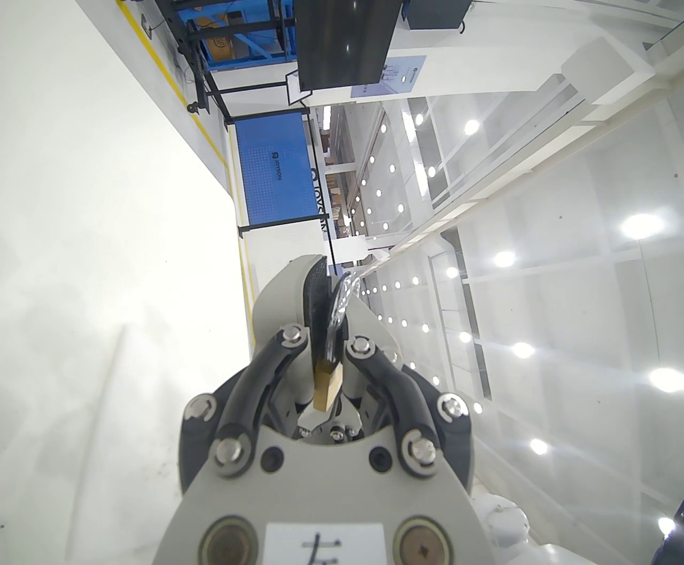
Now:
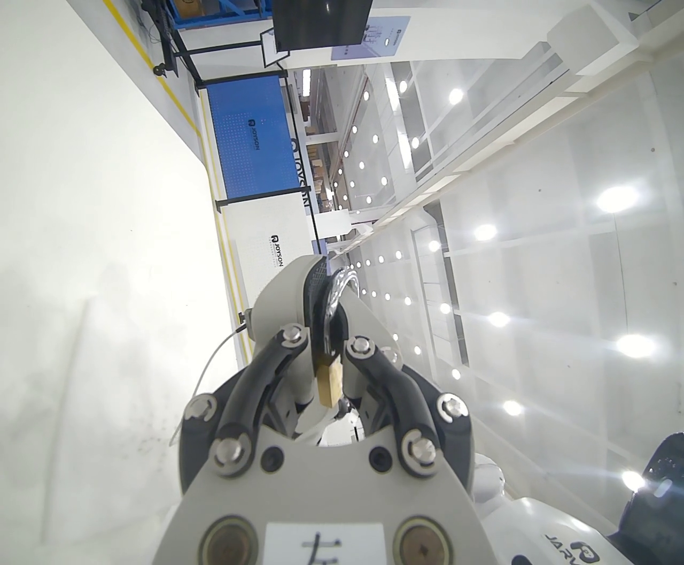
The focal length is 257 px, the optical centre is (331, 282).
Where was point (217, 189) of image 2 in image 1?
[241, 216]
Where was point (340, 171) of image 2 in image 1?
[357, 199]
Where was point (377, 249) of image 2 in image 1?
[393, 274]
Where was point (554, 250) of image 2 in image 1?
[578, 278]
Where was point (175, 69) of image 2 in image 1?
[206, 107]
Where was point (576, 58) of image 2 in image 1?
[591, 88]
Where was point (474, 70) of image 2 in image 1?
[489, 102]
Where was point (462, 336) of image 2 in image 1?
[483, 367]
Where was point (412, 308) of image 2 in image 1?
[430, 336]
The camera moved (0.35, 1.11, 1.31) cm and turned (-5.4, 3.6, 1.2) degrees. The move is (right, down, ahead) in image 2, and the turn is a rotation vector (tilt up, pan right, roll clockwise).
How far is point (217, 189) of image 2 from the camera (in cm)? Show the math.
Match in image 1: (241, 216)
Lens distortion: small
Without the rotation = (241, 216) rotated by (5.4, -3.6, -1.2) degrees = (218, 190)
Shift in x = 218 - 217 = 1 px, too small to triangulate
Estimated depth ≈ 238.5 cm
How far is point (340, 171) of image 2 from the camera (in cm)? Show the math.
Match in image 1: (357, 199)
Lens distortion: small
Without the rotation = (357, 199) rotated by (5.4, -3.6, -1.2) degrees = (339, 171)
Shift in x = 339 - 340 = -1 px, too small to triangulate
Estimated depth ≈ 784.6 cm
